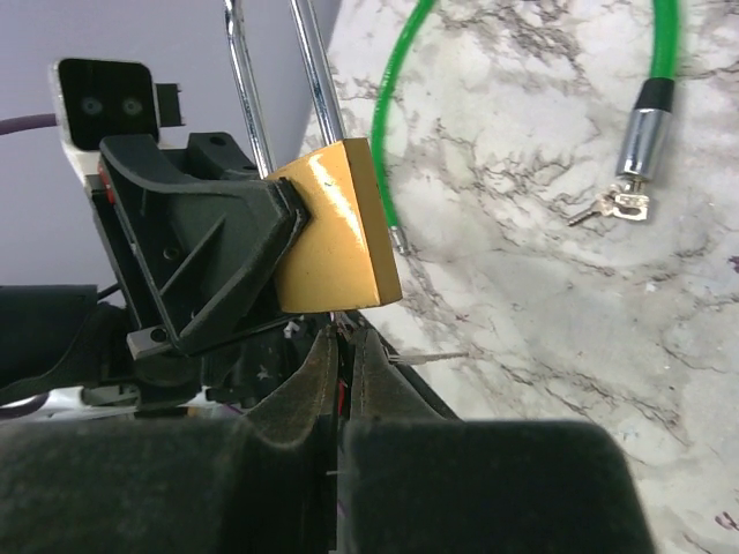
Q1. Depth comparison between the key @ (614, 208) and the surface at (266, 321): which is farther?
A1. The key @ (614, 208)

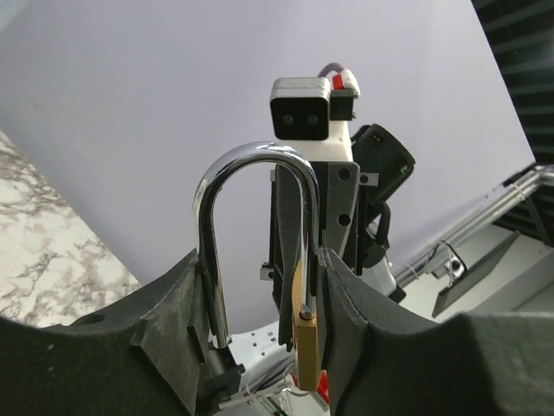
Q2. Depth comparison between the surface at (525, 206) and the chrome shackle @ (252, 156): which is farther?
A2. The surface at (525, 206)

